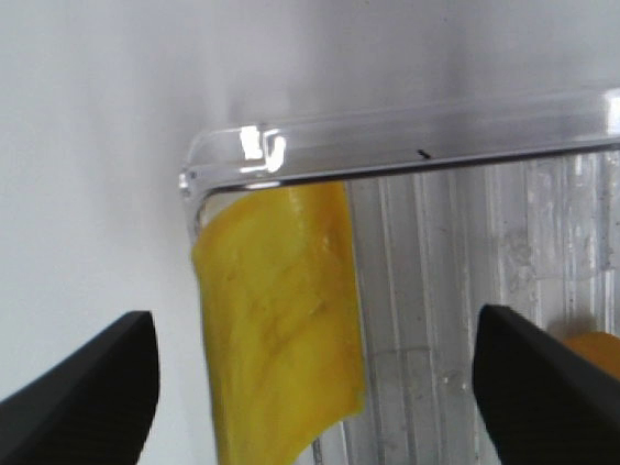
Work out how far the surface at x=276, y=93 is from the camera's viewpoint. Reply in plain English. Its depth is about 6.4 inches.
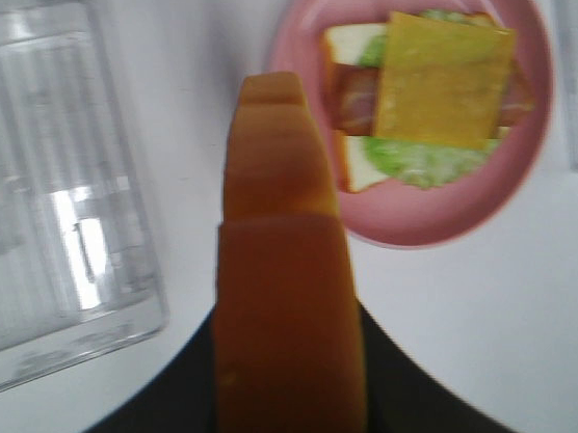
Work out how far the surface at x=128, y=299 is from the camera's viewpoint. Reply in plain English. Its depth is about 12.9 inches.
